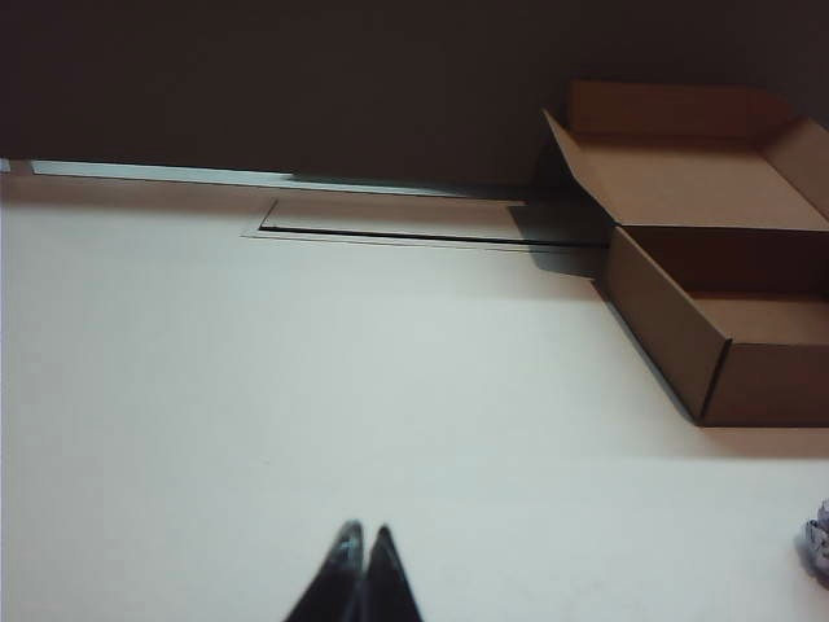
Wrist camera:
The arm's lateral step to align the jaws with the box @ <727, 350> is 18.0 centimetres to the right.
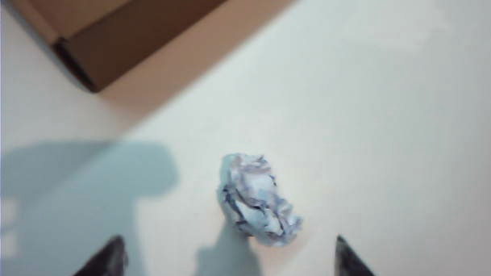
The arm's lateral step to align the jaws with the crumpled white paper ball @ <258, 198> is 0.5 centimetres to the right.
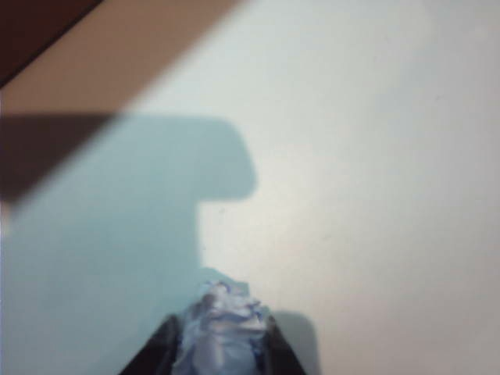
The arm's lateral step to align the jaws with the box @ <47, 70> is 5.3 centimetres to the left.
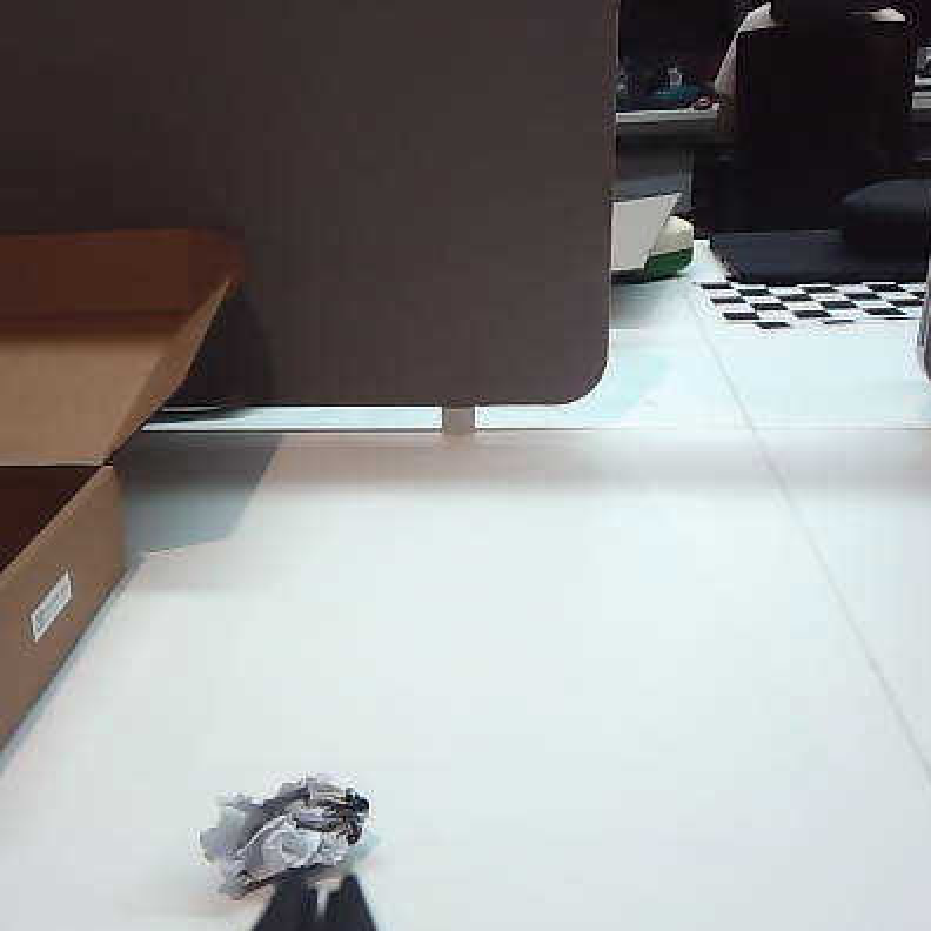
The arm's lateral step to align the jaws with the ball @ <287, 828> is 4.0 centimetres to the left.
